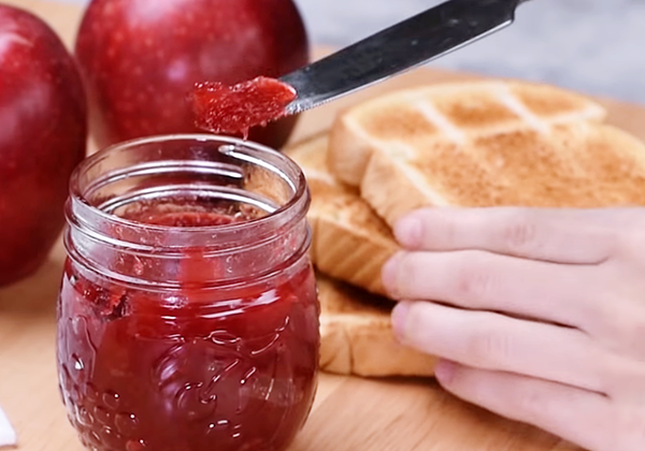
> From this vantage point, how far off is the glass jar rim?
0.487 m
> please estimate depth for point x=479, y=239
0.565 m
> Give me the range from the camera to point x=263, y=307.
0.498 m
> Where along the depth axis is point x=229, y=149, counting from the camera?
0.542 m
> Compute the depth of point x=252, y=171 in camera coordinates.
0.538 m
